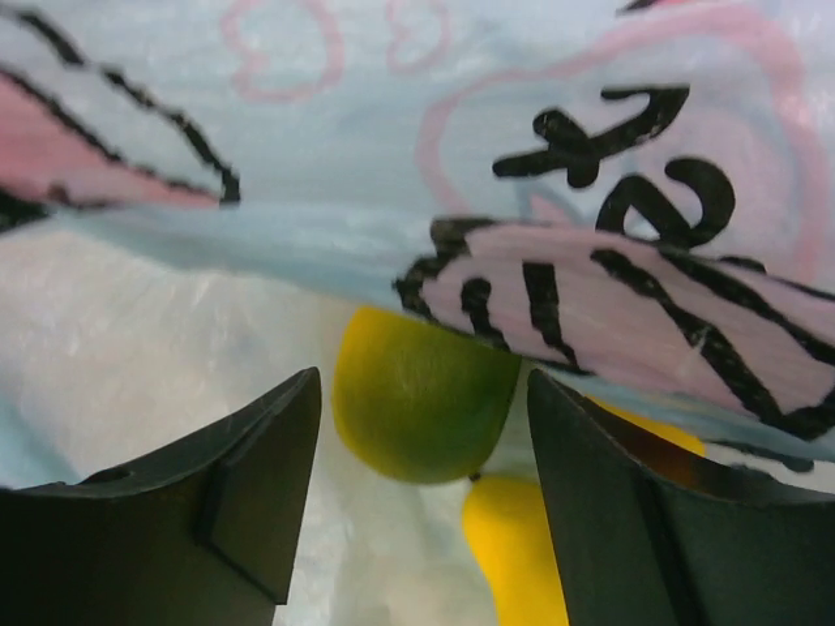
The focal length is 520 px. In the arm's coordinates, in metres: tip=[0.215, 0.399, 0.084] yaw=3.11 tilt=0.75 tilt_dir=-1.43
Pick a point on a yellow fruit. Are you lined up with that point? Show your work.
Yellow fruit: pixel (407, 365)
Going straight down, the gripper lands at: (424, 380)
Offset right in the image ≈ -0.005 m
Offset up in the image ≈ 0.004 m
Image right, in the arm's axes = (cos(yaw), sin(yaw)) = (cos(3.11), sin(3.11)) = (-1.000, 0.032)
Image up, in the arm's axes = (-sin(yaw), cos(yaw)) = (-0.032, -1.000)
Move = offset right × image right + offset up × image up = -0.005 × (-1.000, 0.032) + 0.004 × (-0.032, -1.000) = (0.005, -0.004) m
Goal = tip + move = (0.215, 0.399) + (0.005, -0.004) = (0.220, 0.395) m
Distance to move = √(0.005² + (-0.004)²) = 0.006 m
Lined up (within 0.02 m)? 0.006 < 0.02, so yes
